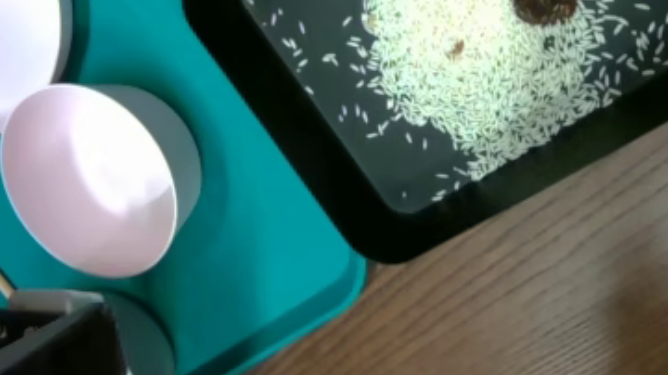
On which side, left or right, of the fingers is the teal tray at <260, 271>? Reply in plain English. Relative to the end effector, the teal tray at <260, 271> falls on the left.
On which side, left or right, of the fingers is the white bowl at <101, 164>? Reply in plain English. Relative to the end effector, the white bowl at <101, 164> falls on the left.
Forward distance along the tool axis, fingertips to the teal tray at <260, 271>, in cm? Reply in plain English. The teal tray at <260, 271> lies ahead of the gripper tips, along the gripper axis, by 24.2 cm.
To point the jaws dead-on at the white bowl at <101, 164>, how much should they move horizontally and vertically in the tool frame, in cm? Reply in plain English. In the end effector's frame, pointing the fingers straight at the white bowl at <101, 164> calls for a shift of 19.9 cm left and 11.6 cm down.
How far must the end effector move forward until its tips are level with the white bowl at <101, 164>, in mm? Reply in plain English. To be level with the white bowl at <101, 164>, the gripper must still advance 266 mm.
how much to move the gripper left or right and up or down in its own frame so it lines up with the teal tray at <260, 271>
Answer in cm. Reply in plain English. The in-plane displacement from the gripper axis to the teal tray at <260, 271> amounts to 9.7 cm left and 18.2 cm down.
